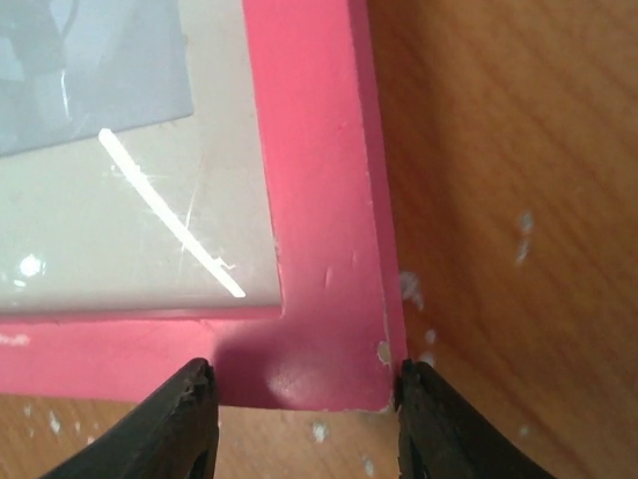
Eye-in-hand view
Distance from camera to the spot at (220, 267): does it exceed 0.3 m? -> No
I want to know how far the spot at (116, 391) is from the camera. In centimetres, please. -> 10.8 cm
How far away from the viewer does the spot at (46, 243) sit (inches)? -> 4.9 in
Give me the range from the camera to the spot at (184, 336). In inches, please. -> 3.9 in
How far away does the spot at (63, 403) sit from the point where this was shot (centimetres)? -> 14.2 cm
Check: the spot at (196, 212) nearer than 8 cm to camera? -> No
